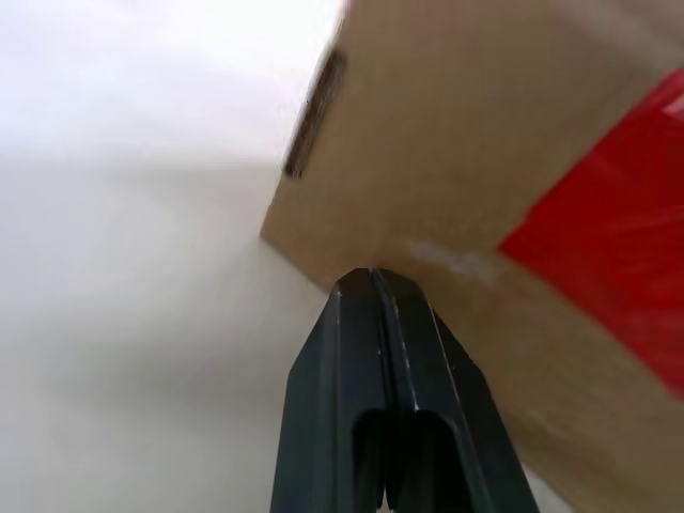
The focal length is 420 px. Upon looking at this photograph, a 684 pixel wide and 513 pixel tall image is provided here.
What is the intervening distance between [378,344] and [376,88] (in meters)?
0.046

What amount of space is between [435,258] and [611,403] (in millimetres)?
45

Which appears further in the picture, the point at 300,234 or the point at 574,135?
the point at 300,234

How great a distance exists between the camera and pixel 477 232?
0.262ft

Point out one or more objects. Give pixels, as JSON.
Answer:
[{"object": "red tape", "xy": [616, 266]}]

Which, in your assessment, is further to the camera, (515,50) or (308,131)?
(308,131)

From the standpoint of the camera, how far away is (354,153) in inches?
3.40

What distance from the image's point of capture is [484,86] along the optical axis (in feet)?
0.218

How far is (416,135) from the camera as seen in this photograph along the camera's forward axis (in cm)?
7.7

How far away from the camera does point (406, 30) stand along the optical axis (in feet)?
0.230

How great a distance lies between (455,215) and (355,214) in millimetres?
23

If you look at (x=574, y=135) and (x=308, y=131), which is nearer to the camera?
(x=574, y=135)

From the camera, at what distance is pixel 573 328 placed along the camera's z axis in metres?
0.078

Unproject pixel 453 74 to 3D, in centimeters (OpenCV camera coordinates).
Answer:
(1.8, -3.0, 6.8)

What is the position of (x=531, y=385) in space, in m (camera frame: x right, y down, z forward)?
(0.040, 0.027, 0.088)

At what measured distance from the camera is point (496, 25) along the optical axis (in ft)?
0.206

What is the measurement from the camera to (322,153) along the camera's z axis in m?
0.090
